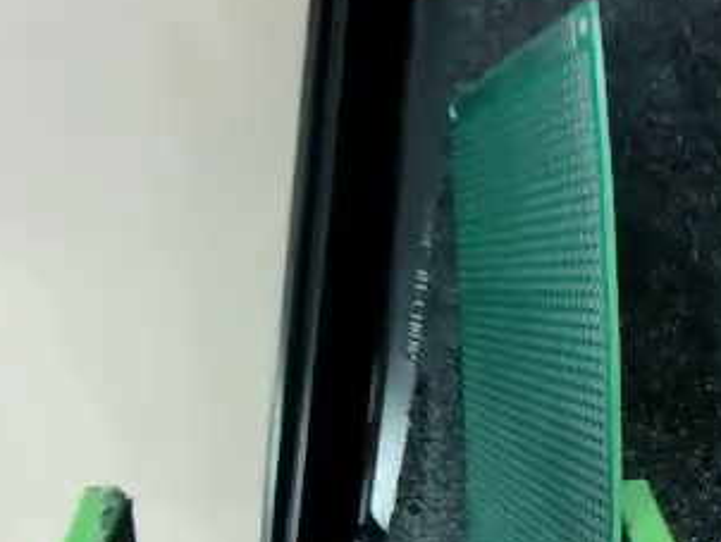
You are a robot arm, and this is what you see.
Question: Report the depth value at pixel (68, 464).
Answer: 297 millimetres

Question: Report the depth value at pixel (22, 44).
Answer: 297 millimetres

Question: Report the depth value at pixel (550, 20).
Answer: 187 millimetres

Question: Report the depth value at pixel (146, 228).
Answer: 266 millimetres

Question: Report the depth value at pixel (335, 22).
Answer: 194 millimetres

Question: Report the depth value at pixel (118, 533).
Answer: 125 millimetres

